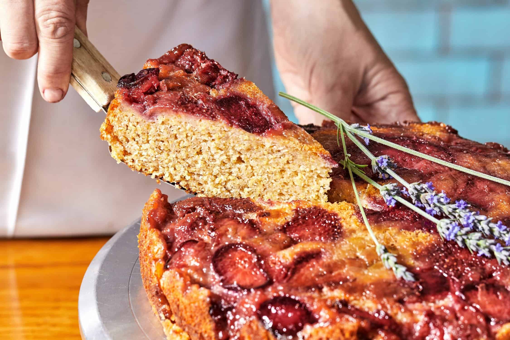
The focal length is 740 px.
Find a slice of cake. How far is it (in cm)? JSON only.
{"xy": [212, 132], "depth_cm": 37.1}
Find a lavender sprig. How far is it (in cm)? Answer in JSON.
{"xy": [380, 247], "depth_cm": 31.8}
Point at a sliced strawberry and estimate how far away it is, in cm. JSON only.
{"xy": [284, 315], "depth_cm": 30.3}
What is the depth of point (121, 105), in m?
0.37
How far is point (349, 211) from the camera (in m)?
0.35
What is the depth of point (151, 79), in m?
0.38
